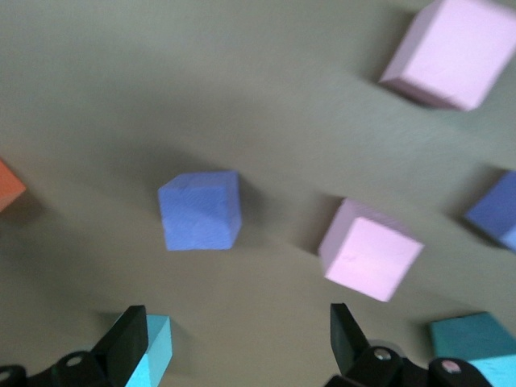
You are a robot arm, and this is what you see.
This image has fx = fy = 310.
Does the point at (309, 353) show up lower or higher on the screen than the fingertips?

In the frame, the point at (309, 353) appears lower than the fingertips.

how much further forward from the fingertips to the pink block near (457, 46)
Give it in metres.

Roughly 0.069 m ahead of the tips.

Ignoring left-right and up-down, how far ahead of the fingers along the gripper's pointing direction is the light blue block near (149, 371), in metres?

I'd say 0.141 m.

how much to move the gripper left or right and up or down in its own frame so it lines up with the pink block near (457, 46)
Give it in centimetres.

It's 15.0 cm to the right and 15.6 cm up in the gripper's frame.

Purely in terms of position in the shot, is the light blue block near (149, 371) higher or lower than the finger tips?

In the shot, the light blue block near (149, 371) appears lower than the finger tips.

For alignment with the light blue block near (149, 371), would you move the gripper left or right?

The answer is left.

